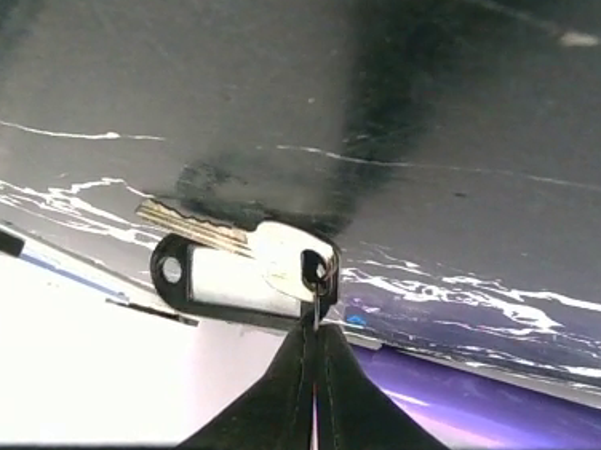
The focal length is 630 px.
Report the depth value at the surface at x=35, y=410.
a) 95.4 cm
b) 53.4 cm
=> b
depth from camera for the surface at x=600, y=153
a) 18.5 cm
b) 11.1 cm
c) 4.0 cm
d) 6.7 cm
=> d
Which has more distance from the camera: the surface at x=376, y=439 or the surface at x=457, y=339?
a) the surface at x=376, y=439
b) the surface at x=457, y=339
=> b
